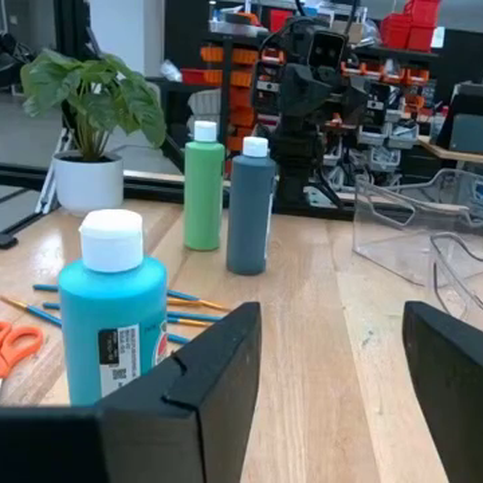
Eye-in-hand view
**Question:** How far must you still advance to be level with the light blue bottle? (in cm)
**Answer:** 7.4 cm

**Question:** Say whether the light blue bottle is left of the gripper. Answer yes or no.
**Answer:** yes

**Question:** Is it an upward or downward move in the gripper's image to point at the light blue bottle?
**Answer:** down

